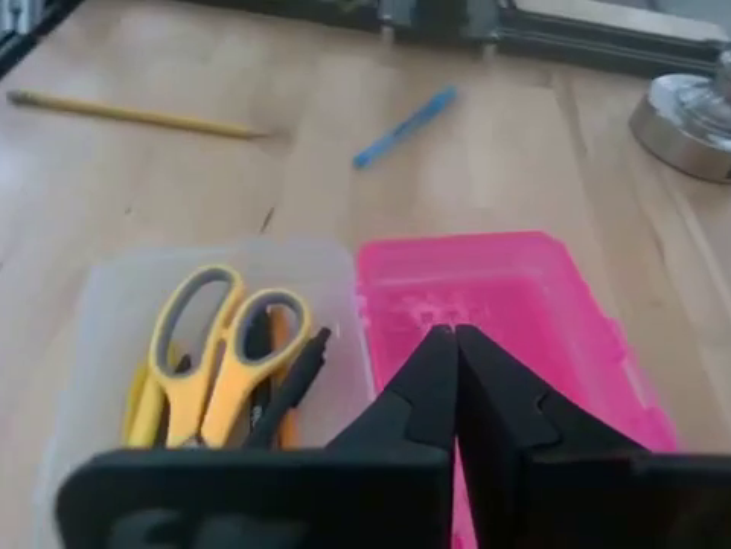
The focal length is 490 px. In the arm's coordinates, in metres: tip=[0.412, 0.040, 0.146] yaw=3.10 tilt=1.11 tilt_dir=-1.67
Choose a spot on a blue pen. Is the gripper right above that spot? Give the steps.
Blue pen: at (404, 128)
Spot straight below the gripper: (385, 544)
Gap right in the picture ≈ 0.002 m
Gap up in the picture ≈ 0.311 m
Picture right, in the arm's axes = (cos(yaw), sin(yaw)) = (cos(3.10), sin(3.10)) = (-0.999, 0.042)
Picture up, in the arm's axes = (-sin(yaw), cos(yaw)) = (-0.042, -0.999)
Move = gap right * picture right + gap up * picture up = 0.002 * (-0.999, 0.042) + 0.311 * (-0.042, -0.999) = (-0.015, -0.311) m
New position = tip + move = (0.412, 0.040) + (-0.015, -0.311) = (0.397, -0.271) m
Distance to move = sqrt((-0.015)^2 + (-0.311)^2) = 0.311 m
Lined up (within 0.02 m)? 0.311 >= 0.02, so no
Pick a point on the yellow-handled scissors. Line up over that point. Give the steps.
Yellow-handled scissors: at (210, 354)
Spot straight below the gripper: (385, 544)
Gap right in the picture ≈ -0.091 m
Gap up in the picture ≈ 0.072 m
Picture right, in the arm's axes = (cos(yaw), sin(yaw)) = (cos(3.10), sin(3.10)) = (-0.999, 0.042)
Picture up, in the arm's axes = (-sin(yaw), cos(yaw)) = (-0.042, -0.999)
Move = gap right * picture right + gap up * picture up = -0.091 * (-0.999, 0.042) + 0.072 * (-0.042, -0.999) = (0.088, -0.076) m
New position = tip + move = (0.412, 0.040) + (0.088, -0.076) = (0.500, -0.036) m
Distance to move = sqrt(0.088^2 + (-0.076)^2) = 0.116 m
Lined up before moving (within 0.02 m)? 0.116 >= 0.02, so no
